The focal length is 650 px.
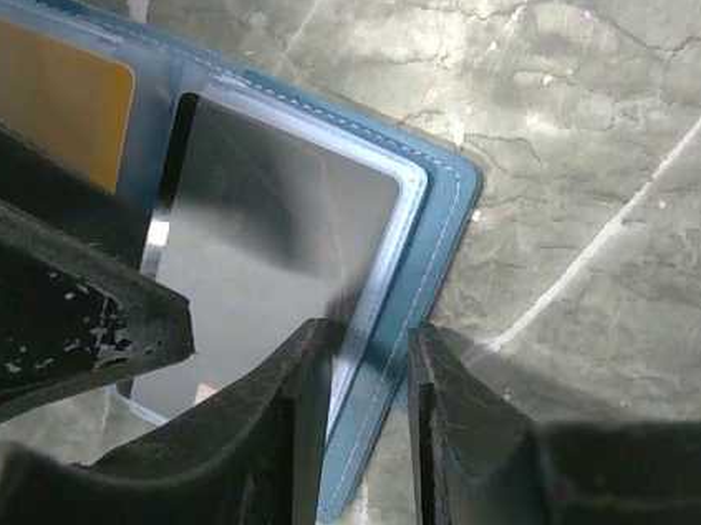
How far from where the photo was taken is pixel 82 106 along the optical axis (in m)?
0.157

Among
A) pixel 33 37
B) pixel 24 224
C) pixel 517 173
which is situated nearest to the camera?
pixel 24 224

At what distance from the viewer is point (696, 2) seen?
0.112 m

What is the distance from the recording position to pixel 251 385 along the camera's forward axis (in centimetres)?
10.6

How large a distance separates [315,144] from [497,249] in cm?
4.6

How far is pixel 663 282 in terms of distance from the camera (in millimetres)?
128

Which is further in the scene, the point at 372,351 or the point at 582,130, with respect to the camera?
the point at 372,351

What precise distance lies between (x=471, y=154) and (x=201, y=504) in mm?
98

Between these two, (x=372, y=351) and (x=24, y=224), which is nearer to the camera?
(x=24, y=224)

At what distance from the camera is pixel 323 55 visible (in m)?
0.143

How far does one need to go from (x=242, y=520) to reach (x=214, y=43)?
0.376 ft

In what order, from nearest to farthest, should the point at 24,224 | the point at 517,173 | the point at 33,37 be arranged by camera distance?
the point at 24,224, the point at 517,173, the point at 33,37

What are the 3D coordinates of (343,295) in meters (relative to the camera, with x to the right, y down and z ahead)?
(-0.001, 0.008, 0.152)

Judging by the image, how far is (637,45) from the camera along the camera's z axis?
11.8 centimetres

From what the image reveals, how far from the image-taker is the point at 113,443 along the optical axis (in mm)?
206

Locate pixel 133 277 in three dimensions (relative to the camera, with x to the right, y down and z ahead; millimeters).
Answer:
(-38, 3, 118)

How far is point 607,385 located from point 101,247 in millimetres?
121

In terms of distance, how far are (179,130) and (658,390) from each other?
4.79 inches

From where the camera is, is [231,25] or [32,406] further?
[231,25]

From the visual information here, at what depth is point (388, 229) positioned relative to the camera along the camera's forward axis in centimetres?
14.3

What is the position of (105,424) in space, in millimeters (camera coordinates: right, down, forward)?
(-75, 50, 205)

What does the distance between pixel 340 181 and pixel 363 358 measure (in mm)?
43

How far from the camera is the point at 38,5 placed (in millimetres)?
153
